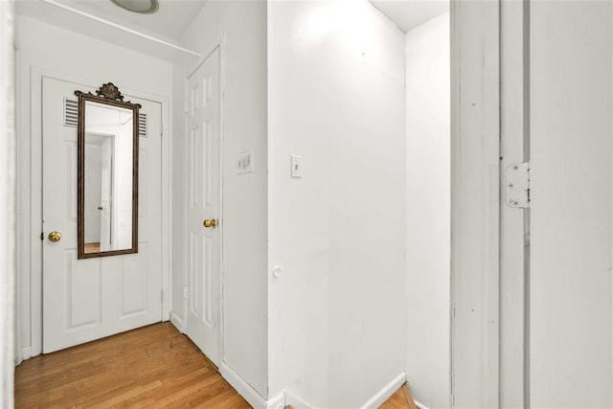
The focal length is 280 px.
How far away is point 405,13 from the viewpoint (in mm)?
2107

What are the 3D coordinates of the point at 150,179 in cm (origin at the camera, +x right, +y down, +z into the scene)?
(-141, -23, 257)

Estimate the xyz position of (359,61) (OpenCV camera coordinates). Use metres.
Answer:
(0.36, -0.96, 1.91)

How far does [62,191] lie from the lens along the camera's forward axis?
7.04ft

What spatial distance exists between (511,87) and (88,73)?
2.88 metres

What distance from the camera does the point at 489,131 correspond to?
56cm

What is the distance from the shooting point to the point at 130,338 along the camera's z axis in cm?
230

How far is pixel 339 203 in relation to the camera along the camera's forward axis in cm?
177

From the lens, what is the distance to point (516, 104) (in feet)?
1.72

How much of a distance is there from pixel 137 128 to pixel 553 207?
283 cm

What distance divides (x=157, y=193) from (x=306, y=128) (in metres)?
1.73

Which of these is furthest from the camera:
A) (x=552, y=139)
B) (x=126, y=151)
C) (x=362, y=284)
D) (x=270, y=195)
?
(x=126, y=151)

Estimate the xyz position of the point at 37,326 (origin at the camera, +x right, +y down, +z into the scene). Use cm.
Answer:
(-195, 88, 206)

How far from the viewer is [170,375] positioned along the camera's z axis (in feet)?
5.92

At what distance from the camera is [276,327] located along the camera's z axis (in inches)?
57.6

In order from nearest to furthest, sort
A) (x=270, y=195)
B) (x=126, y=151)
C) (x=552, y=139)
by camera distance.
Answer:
(x=552, y=139) < (x=270, y=195) < (x=126, y=151)

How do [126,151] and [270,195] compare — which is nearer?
[270,195]

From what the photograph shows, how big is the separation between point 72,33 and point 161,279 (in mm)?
2127

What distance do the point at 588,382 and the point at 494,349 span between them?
130 mm

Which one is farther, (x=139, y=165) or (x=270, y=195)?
(x=139, y=165)

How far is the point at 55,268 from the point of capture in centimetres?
212

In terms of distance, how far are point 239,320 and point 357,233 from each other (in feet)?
2.98

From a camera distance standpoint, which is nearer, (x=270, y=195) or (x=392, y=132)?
(x=270, y=195)
